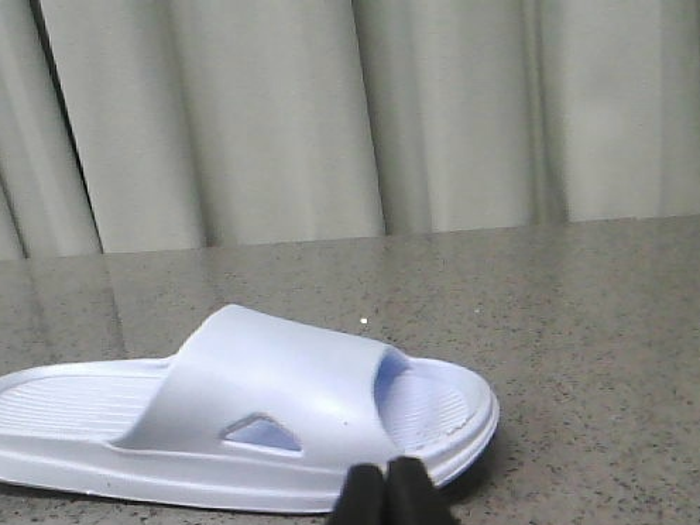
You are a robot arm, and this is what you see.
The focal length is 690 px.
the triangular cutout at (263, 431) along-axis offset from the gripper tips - 135mm
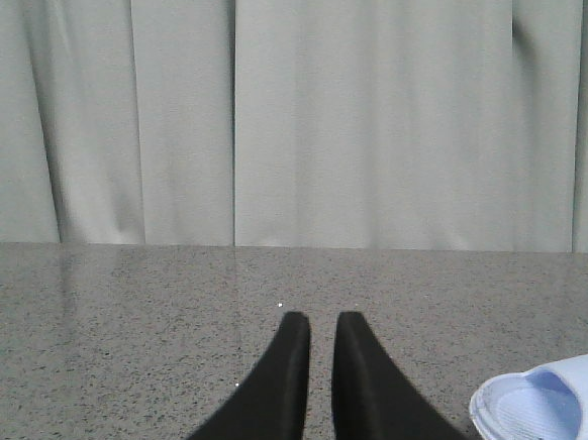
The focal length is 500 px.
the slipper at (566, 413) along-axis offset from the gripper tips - 114mm
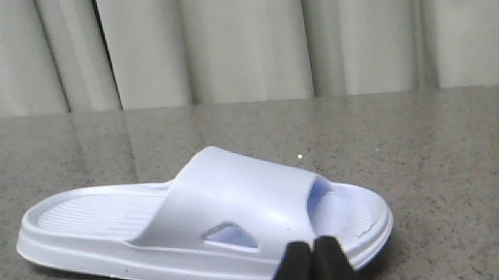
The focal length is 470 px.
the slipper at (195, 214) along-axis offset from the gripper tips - 133mm
